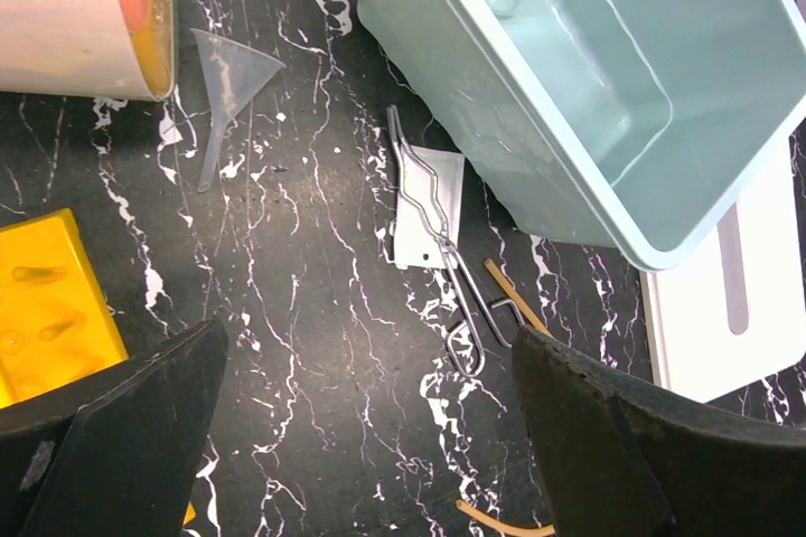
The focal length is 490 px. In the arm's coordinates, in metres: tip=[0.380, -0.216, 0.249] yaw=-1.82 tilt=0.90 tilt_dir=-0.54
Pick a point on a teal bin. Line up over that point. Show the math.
Teal bin: at (610, 103)
Going straight down, the gripper lands at: (268, 289)
Gap right in the image ~ 0.316 m
Gap up in the image ~ 0.168 m
Image right, in the arm's axes = (cos(yaw), sin(yaw)) = (cos(-1.82), sin(-1.82)) = (-0.247, -0.969)
Image up, in the arm's axes = (-sin(yaw), cos(yaw)) = (0.969, -0.247)
Move = gap right * image right + gap up * image up = 0.316 * (-0.247, -0.969) + 0.168 * (0.969, -0.247) = (0.085, -0.348) m
Target = tip + move = (0.380, -0.216) + (0.085, -0.348) = (0.465, -0.564) m
Distance to move = sqrt(0.085**2 + (-0.348)**2) = 0.358 m
Lined up before the move (within 0.02 m)? 0.358 >= 0.02, so no
